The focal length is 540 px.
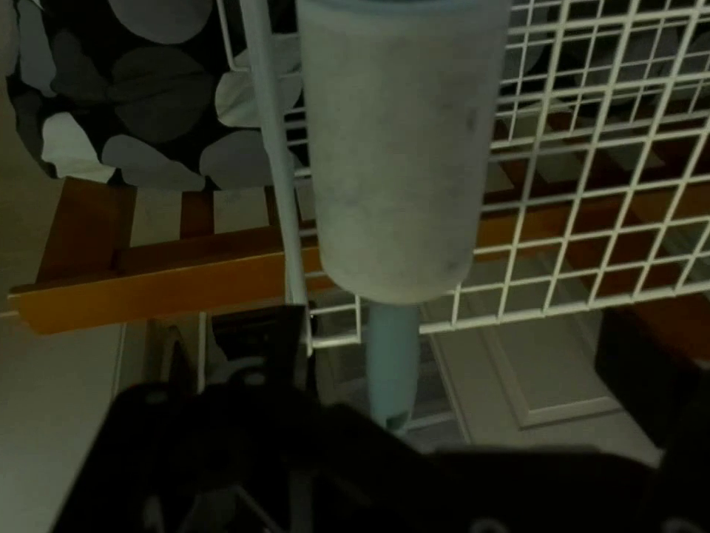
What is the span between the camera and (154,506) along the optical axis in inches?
3.23

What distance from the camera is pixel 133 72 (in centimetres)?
54.6

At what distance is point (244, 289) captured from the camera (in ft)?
1.92

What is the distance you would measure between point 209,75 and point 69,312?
0.28 m

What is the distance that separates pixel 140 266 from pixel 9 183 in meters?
1.23

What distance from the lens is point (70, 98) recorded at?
60.7cm

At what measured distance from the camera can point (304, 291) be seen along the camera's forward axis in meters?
0.24

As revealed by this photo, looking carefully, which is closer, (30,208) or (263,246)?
(263,246)

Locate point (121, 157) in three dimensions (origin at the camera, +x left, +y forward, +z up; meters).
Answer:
(0.262, 0.606, 0.122)

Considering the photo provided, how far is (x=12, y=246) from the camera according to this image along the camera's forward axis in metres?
1.68

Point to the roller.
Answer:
(397, 148)

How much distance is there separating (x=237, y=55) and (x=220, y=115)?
2.43 inches

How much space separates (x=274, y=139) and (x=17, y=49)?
2.188 feet

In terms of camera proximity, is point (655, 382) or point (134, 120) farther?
point (134, 120)

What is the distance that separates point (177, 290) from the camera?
56.6 cm

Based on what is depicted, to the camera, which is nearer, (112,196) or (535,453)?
(535,453)

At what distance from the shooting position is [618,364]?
150mm

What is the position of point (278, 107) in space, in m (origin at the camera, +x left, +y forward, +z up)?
(0.029, 0.205, 0.060)
